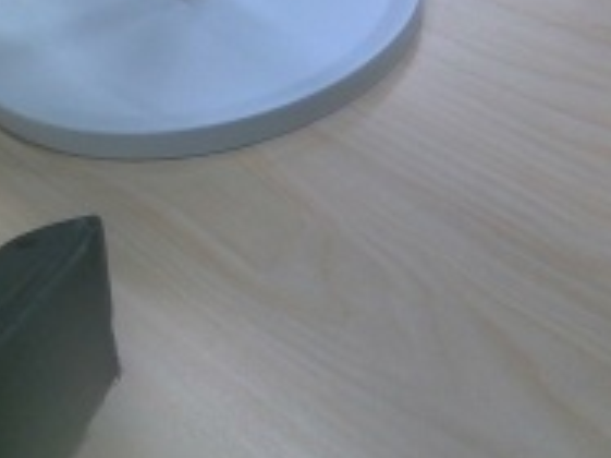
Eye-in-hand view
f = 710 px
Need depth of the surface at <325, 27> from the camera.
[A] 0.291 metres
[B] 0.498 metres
[A] 0.291 metres
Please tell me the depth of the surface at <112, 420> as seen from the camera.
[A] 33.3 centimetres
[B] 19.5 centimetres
[B] 19.5 centimetres
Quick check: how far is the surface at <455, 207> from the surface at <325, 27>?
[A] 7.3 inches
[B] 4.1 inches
[B] 4.1 inches
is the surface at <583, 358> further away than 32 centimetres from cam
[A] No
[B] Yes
[A] No
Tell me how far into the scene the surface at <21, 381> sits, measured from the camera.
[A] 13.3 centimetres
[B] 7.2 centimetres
[B] 7.2 centimetres
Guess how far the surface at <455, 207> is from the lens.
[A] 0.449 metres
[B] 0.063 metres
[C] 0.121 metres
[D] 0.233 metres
[D] 0.233 metres
